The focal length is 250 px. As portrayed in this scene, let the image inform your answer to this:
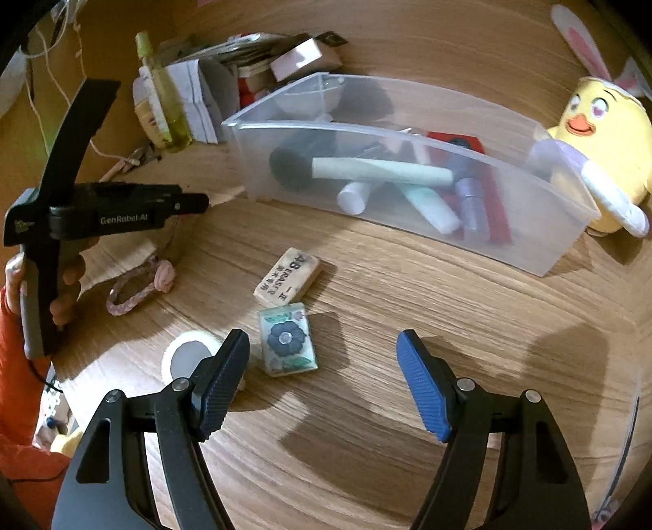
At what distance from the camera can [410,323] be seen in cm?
13.3

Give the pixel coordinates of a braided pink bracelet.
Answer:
(137, 292)

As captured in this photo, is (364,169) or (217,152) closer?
(364,169)

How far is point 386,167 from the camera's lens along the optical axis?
0.134 meters

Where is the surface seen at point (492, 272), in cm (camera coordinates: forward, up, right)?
(14.6, -0.2, 11.8)

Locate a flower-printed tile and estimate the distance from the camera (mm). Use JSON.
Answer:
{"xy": [287, 343], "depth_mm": 120}

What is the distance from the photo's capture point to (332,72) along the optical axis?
27.8 centimetres

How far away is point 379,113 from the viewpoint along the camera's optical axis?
237mm

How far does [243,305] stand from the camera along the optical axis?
14.9 cm

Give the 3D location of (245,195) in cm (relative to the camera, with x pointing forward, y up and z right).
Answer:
(21.6, 6.9, -7.0)

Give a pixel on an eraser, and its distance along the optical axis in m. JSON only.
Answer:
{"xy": [287, 275], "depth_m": 0.146}

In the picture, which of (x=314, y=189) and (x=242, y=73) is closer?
(x=314, y=189)

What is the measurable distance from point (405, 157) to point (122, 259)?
0.253 metres

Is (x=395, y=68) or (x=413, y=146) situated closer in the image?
(x=413, y=146)

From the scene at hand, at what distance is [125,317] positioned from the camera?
0.492 ft

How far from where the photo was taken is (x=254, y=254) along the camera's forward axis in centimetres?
17.3

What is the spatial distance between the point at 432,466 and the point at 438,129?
0.293m

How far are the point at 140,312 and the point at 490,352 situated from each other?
0.779 ft

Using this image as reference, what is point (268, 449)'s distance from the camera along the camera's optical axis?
99 mm

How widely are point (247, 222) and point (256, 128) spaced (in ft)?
0.255

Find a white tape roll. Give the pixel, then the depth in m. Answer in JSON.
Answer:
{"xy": [188, 359], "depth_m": 0.106}

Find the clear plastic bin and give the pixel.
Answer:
(542, 212)
